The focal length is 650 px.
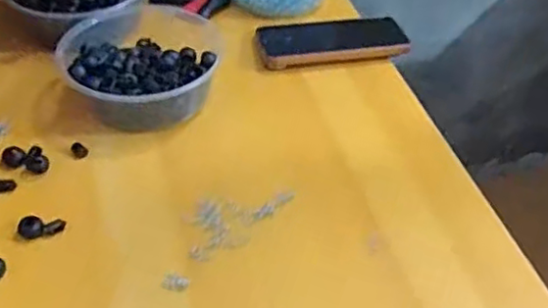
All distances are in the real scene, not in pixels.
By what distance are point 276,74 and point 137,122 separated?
153 millimetres

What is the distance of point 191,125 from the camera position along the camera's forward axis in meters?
0.618

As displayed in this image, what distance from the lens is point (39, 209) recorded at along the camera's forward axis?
0.535 metres

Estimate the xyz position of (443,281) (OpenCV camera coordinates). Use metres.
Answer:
(0.129, 0.097, 0.480)

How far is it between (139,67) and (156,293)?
22.5cm

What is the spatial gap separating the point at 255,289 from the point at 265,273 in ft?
0.051

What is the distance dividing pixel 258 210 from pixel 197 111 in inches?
5.59

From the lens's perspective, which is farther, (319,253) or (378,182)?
(378,182)

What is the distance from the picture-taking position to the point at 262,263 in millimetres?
498

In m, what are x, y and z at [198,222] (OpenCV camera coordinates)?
(-0.058, 0.054, 0.525)

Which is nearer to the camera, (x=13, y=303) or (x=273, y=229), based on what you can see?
(x=13, y=303)

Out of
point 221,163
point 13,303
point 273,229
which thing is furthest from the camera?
point 221,163

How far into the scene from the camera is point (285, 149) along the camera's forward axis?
60.2 centimetres

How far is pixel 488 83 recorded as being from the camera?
108.6 cm

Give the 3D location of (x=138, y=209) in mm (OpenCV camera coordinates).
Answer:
(-106, 44, 535)

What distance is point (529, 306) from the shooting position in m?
0.458

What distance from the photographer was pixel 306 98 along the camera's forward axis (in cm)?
65.4

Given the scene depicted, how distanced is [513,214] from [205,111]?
2.614 feet

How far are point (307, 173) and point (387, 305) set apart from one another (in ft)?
0.508

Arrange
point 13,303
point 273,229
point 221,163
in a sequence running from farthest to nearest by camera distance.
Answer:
point 221,163
point 273,229
point 13,303

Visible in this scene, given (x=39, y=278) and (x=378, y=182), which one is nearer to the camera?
(x=39, y=278)

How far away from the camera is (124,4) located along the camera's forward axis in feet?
2.227

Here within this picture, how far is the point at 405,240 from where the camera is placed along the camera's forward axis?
50.8 centimetres
